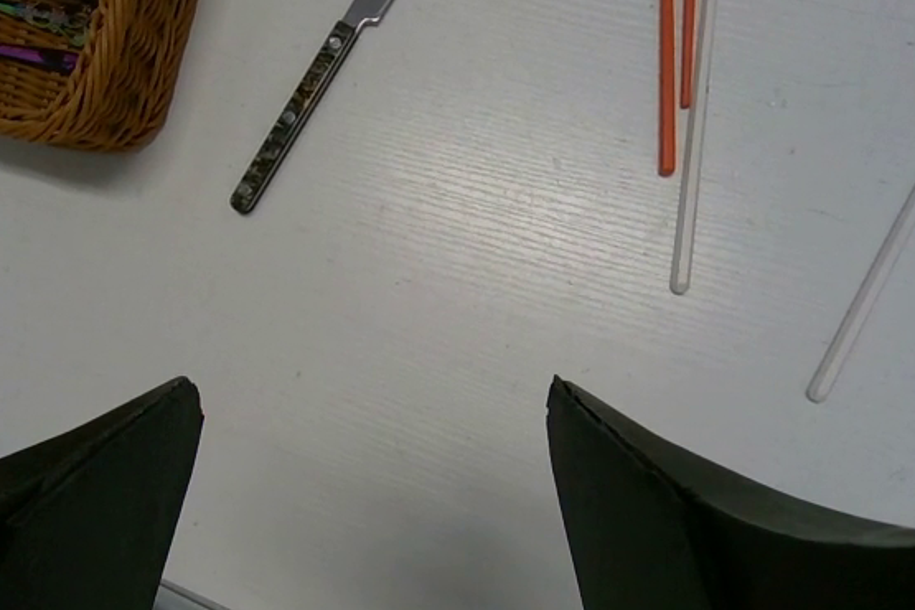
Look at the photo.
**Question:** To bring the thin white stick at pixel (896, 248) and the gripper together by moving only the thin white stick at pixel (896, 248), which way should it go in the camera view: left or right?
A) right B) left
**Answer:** B

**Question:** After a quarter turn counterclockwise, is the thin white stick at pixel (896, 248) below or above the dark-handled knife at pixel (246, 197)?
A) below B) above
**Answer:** B

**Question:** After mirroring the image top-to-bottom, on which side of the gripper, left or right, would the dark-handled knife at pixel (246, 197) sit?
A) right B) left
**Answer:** B

